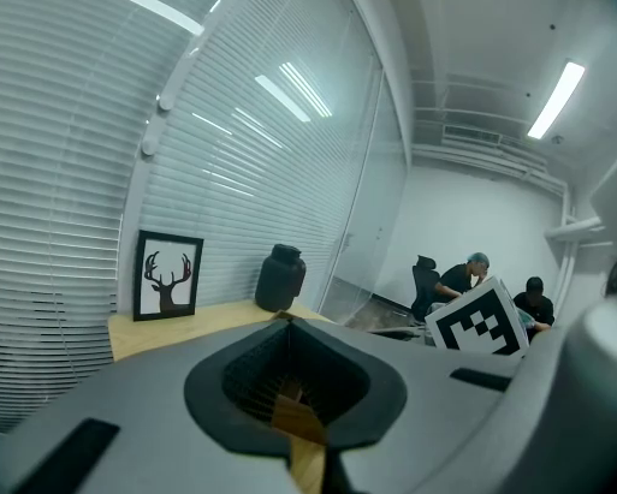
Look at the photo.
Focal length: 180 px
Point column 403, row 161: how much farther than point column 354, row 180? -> Approx. 124.0 cm.
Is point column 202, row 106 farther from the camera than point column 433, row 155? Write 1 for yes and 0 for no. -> 0
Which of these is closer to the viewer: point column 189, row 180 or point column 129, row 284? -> Point column 129, row 284.
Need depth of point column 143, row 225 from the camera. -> Approx. 31.3 cm.
